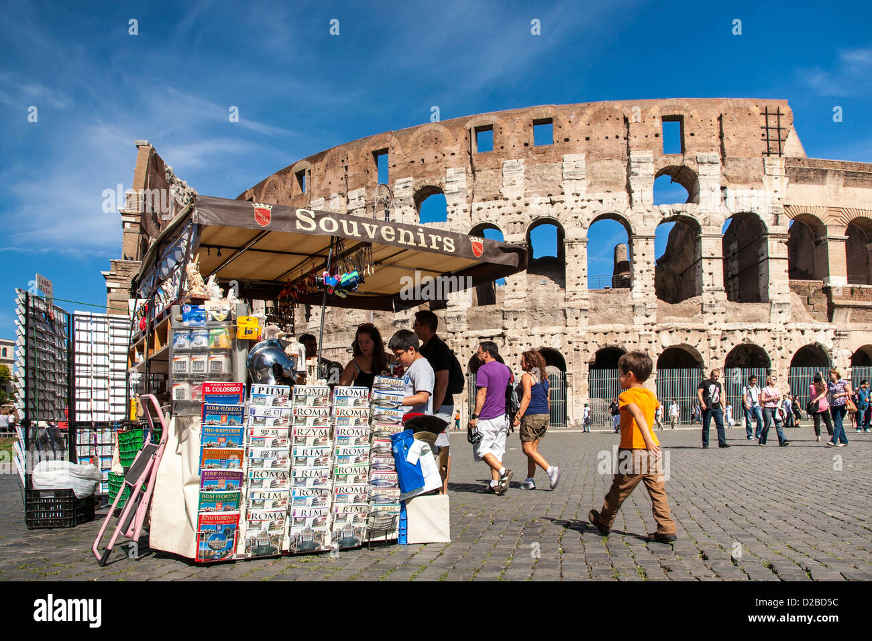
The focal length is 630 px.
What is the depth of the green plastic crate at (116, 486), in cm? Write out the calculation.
Endpoints: (120, 474), (120, 509)
True size: about 34.0 cm
Apparent size = 509 - 474 = 35 px
Distance from the camera = focal length * true size / apparent size = 630 * 34.0 / 35 = 612.0 cm
